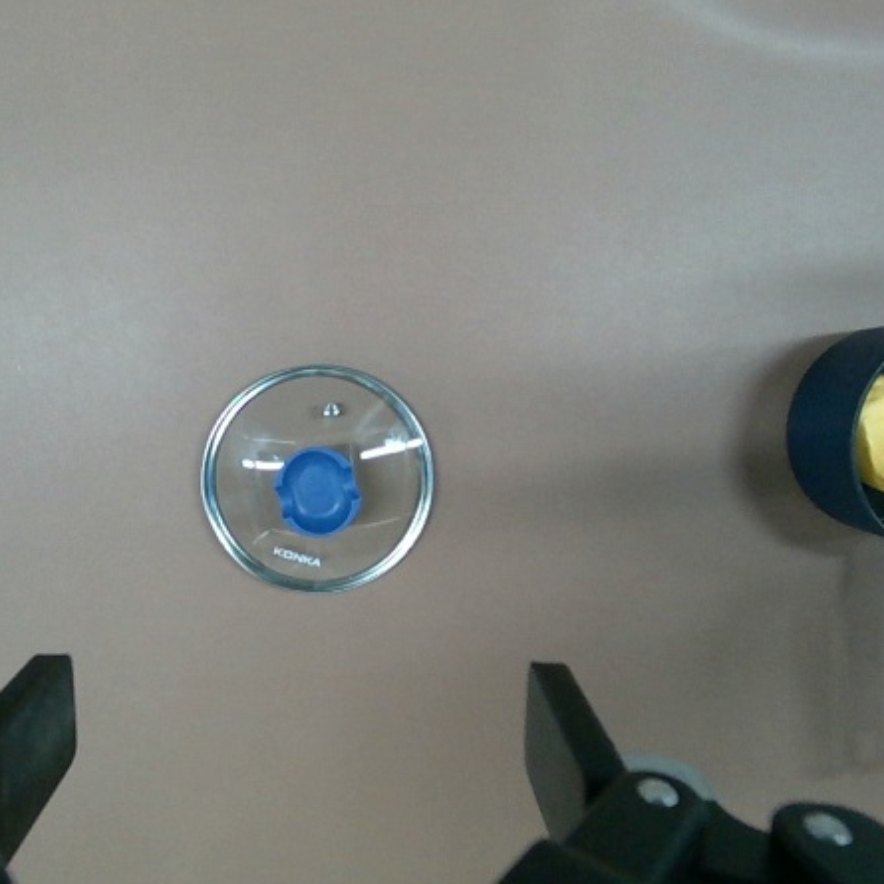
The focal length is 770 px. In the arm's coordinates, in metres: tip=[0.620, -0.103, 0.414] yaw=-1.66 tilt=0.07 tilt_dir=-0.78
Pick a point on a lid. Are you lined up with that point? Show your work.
Lid: at (318, 477)
Spot straight below the gripper: (312, 489)
Error right in the picture ~ 0.004 m
Error up in the picture ~ 0.007 m
Picture right, in the arm's axes = (cos(yaw), sin(yaw)) = (cos(-1.66), sin(-1.66)) = (-0.089, -0.996)
Picture up, in the arm's axes = (-sin(yaw), cos(yaw)) = (0.996, -0.089)
Move = error right * picture right + error up * picture up = 0.004 * (-0.089, -0.996) + 0.007 * (0.996, -0.089) = (0.007, -0.005) m
Target = tip + move = (0.620, -0.103) + (0.007, -0.005) = (0.627, -0.108) m
Length of the move = sqrt(0.007**2 + (-0.005)**2) = 0.009 m
Lined up (within 0.02 m)? 0.009 < 0.02, so yes
